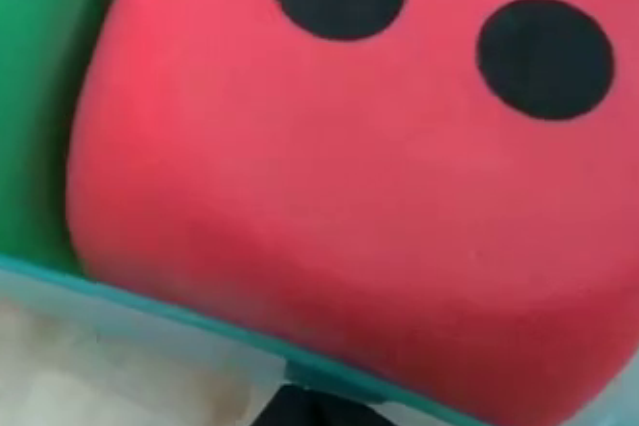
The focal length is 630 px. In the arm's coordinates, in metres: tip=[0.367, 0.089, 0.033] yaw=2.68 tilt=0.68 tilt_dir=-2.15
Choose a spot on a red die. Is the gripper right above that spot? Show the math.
Red die: at (406, 195)
Going straight down, the gripper lands at: (313, 404)
Error right in the picture: about 0.005 m
Error up in the picture: about 0.019 m
Picture right, in the arm's axes = (cos(yaw), sin(yaw)) = (cos(2.68), sin(2.68)) = (-0.895, 0.445)
Picture up, in the arm's axes = (-sin(yaw), cos(yaw)) = (-0.445, -0.895)
Move = error right * picture right + error up * picture up = 0.005 * (-0.895, 0.445) + 0.019 * (-0.445, -0.895) = (-0.013, -0.015) m
Goal = tip + move = (0.367, 0.089) + (-0.013, -0.015) = (0.354, 0.074) m
Length of the move = sqrt((-0.013)^2 + (-0.015)^2) = 0.01985 m
Lined up (within 0.02 m)? 0.01985 < 0.02, so yes
